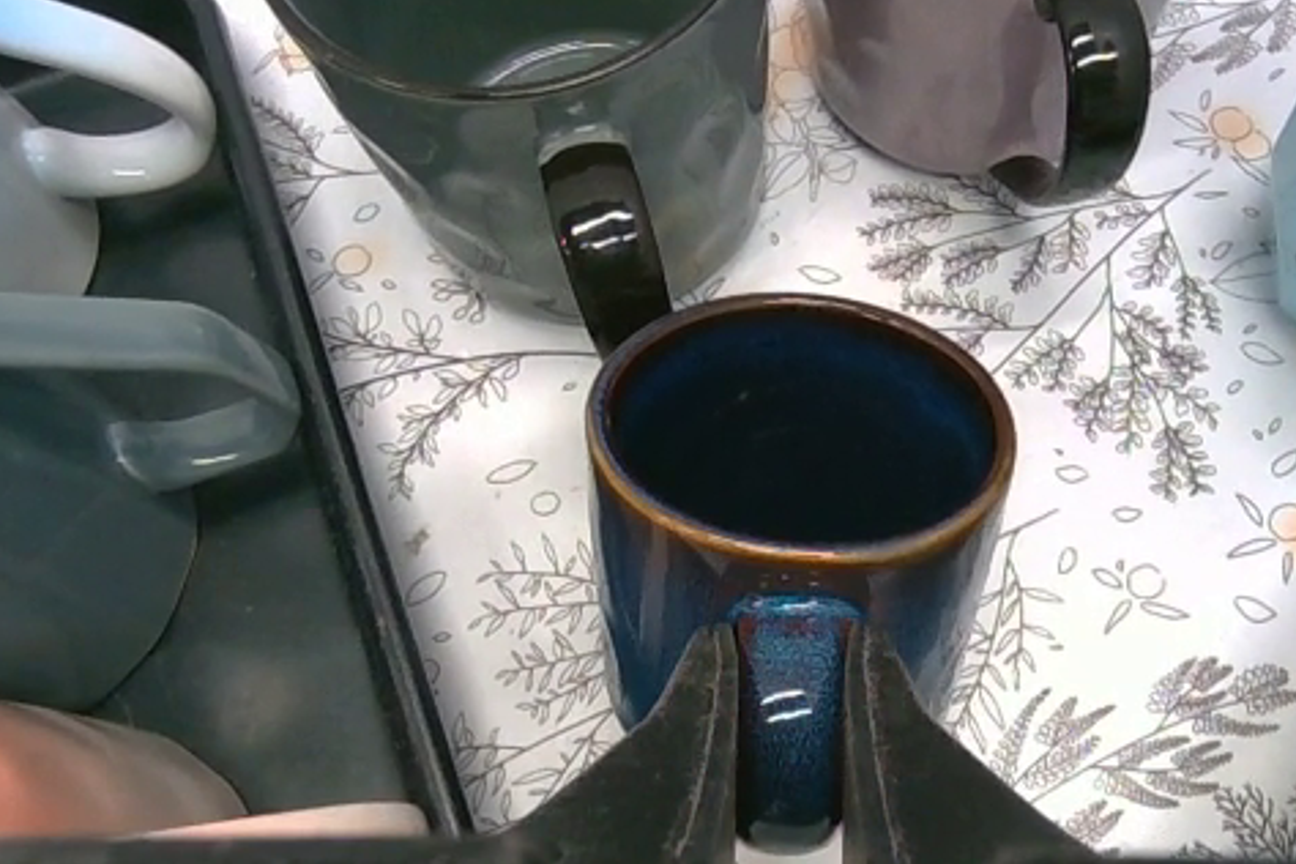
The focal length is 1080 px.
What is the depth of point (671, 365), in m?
0.173
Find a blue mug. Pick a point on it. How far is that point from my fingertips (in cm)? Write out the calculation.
Where the fingertips would meet: pixel (797, 659), depth ≈ 14.9 cm
Blue mug: pixel (802, 452), depth ≈ 19.1 cm
Forward = object depth - fingertip depth = 19.1 - 14.9 = 4.2 cm
Right of the fingertips ≈ 0.0 cm
Down from the fingertips ≈ -3.1 cm
Distance = sqrt(forward^2 + right^2 + down^2) = sqrt(4.2^2 + 0.0^2 + (-3.1)^2) = 5.2 cm
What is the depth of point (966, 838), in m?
0.080
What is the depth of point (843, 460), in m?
0.190
